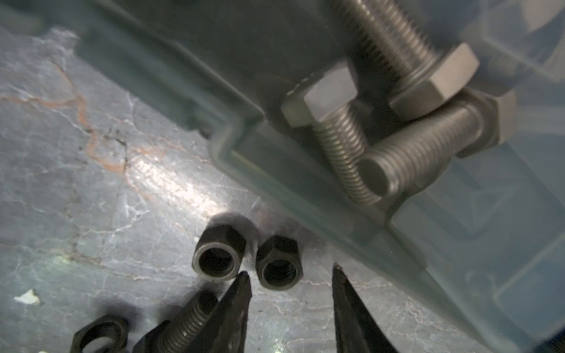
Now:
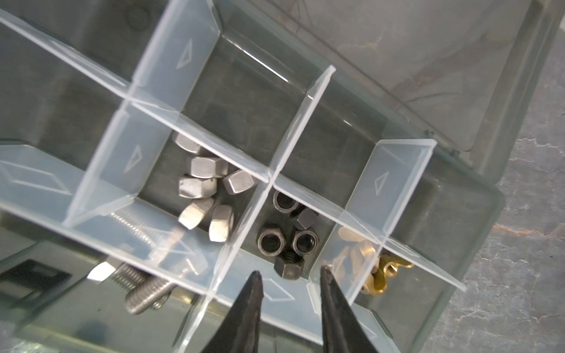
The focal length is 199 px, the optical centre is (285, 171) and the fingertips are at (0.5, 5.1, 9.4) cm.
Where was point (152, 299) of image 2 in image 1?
[426, 166]
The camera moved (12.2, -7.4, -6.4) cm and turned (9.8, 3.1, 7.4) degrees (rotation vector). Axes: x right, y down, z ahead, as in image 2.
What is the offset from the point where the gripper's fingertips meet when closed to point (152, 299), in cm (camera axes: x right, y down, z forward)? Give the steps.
Same point in image 1: (426, 166)
Lens distortion: small
With the camera's turn undone = (426, 166) rotated by (-9.8, -3.1, -7.4) degrees = (411, 183)
Disparity in x = 411 - 152 = 259 px
Pixels from centre = 411 - 285 = 126 px
Depth = (focal length · move right - pixels from centre · move ahead) / disparity = (199 · 12.2 - 126 · (-6.4)) / 259 = (2427.8 - (-806.4)) / 259 = 3234.2 / 259 = 12.5 cm
Right of the camera ≈ -8.4 cm
Down from the camera ≈ 7.5 cm
Offset = (right, down, depth) - fingertips = (-8.4, 7.5, 12.5) - (0.5, 5.1, 9.4) = (-8.9, 2.4, 3.1) cm
Between the fingers? no
